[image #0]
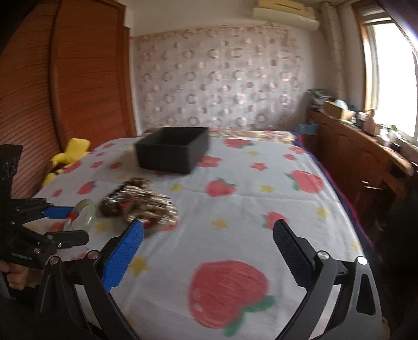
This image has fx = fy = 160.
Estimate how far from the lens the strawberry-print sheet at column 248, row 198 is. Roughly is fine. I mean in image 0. It's 0.24 meters away.
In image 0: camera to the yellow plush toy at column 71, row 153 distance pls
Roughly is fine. 0.56 meters or so.
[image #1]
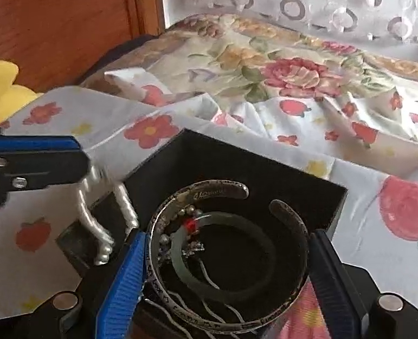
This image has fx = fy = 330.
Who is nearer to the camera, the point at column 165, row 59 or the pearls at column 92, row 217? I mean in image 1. The pearls at column 92, row 217.
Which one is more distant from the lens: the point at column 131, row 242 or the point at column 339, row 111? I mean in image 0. The point at column 339, row 111 is further.
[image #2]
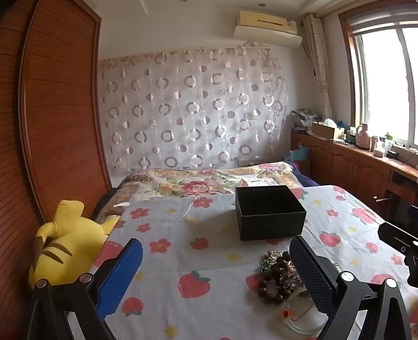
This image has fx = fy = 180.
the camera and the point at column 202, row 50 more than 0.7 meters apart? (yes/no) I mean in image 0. Yes.
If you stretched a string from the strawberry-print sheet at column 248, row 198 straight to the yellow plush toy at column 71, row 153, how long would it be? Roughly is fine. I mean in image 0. Around 0.81 meters.
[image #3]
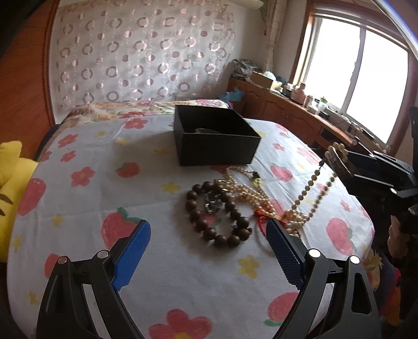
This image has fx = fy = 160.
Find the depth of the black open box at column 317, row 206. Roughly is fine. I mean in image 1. It's about 0.20 meters away.
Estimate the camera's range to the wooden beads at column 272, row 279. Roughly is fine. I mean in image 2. It's 0.23 meters away.
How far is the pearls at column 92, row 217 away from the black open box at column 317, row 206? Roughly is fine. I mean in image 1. Around 0.14 meters.
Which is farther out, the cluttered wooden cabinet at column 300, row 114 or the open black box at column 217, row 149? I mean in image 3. The cluttered wooden cabinet is farther.
